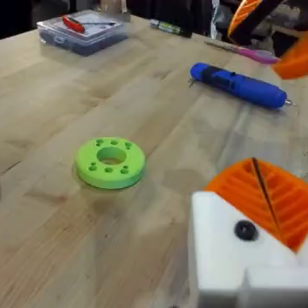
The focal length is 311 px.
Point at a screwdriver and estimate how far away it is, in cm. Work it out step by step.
Pixel: (238, 84)
Endpoints: (237, 97), (244, 76)
Size in pixels = √((244 - 237)² + (97 - 76)²) = 22 px
Actual size ≈ 4.3 cm
Distance from the camera = focal length · actual size / size in pixels = 311 · 4.3 / 22 = 60.8 cm
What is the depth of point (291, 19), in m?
1.717
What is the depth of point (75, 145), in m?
0.437
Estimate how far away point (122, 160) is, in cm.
42.0
